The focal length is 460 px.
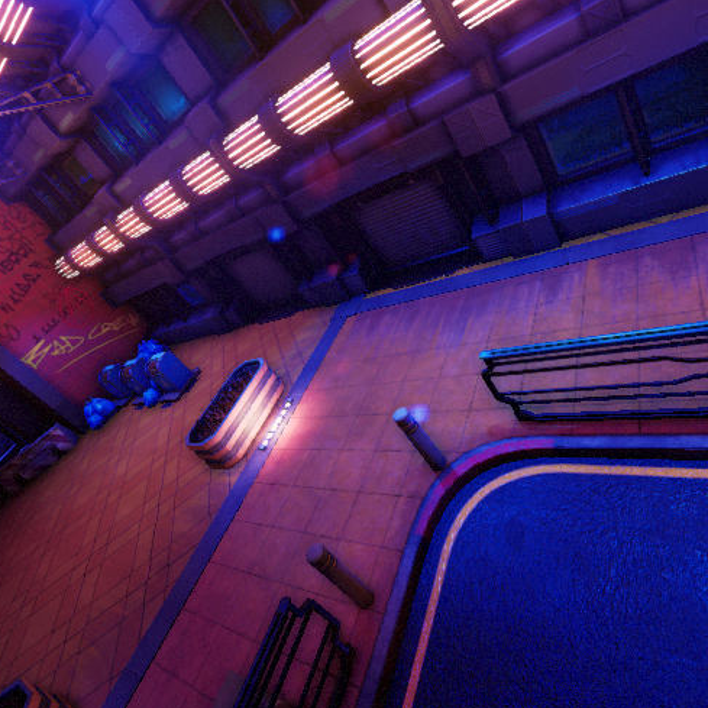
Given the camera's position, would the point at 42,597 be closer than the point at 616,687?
No

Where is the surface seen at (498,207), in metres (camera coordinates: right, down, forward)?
(2.82, -2.89, 8.92)

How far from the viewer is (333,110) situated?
25.2 ft

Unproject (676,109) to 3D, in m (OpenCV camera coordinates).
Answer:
(4.88, -3.73, 6.87)

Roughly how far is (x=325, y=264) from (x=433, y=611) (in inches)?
326

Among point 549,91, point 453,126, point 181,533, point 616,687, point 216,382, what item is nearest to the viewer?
point 616,687

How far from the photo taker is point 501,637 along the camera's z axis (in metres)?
4.85

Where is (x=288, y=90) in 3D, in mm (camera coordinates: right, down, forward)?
(-1208, -4891, 8096)

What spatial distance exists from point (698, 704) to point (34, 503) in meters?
15.5

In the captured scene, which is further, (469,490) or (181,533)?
(181,533)

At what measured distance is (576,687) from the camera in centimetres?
429

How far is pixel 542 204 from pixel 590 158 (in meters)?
1.06

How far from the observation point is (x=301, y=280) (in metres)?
12.4

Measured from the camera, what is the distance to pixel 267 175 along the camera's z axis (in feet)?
32.2

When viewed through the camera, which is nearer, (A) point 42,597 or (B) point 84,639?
(B) point 84,639

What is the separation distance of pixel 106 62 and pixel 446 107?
725cm

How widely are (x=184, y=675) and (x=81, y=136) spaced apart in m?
12.3

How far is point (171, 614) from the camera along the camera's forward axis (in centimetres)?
725

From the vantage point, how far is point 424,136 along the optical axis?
7.84 m

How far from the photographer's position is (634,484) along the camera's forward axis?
202 inches

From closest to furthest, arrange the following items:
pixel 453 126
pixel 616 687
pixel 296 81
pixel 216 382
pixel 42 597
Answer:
pixel 616 687 → pixel 453 126 → pixel 296 81 → pixel 42 597 → pixel 216 382

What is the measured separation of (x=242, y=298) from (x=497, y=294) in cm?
832

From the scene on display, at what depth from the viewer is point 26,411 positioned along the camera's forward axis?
640 inches
